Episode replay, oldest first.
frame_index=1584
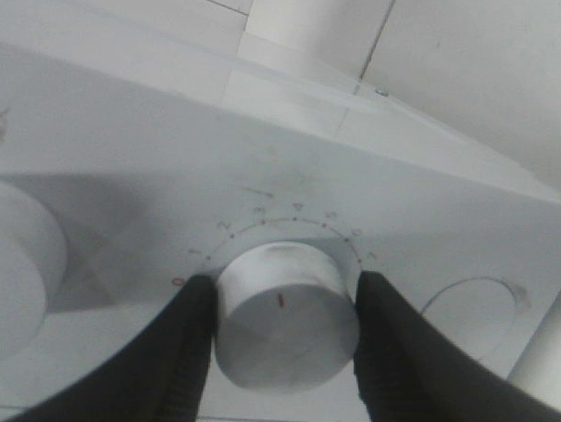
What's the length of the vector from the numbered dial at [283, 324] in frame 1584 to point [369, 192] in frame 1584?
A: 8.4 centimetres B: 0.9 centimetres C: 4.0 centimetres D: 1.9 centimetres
C
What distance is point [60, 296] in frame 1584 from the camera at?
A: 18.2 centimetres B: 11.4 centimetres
B
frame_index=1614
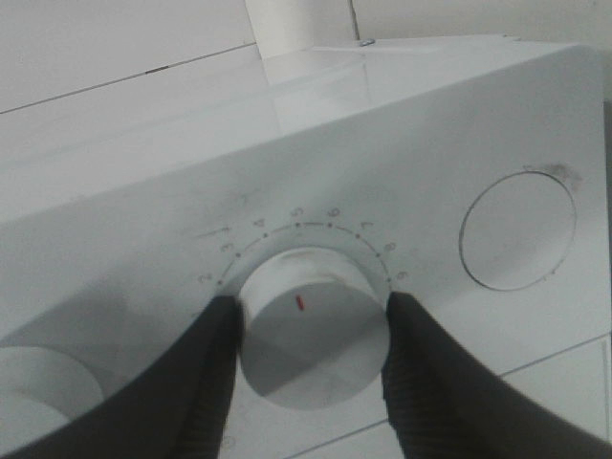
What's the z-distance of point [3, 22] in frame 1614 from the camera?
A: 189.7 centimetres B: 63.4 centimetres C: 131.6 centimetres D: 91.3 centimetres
B
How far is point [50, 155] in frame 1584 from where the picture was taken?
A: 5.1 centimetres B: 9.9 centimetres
B
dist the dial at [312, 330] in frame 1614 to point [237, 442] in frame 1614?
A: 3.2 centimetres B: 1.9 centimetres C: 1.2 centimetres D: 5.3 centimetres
D
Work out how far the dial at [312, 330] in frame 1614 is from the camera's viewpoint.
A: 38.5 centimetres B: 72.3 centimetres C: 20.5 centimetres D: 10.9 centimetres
D
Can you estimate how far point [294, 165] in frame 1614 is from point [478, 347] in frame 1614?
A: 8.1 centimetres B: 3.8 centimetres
A
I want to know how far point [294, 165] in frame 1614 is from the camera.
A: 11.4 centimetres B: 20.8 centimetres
A
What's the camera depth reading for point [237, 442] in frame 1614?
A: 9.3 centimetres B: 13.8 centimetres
B
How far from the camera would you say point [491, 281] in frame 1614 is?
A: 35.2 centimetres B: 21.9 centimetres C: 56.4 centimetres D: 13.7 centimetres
D
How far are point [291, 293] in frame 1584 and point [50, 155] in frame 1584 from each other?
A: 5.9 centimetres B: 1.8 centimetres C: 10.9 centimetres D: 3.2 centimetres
A
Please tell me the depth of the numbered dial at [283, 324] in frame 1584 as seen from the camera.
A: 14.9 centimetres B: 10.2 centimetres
B
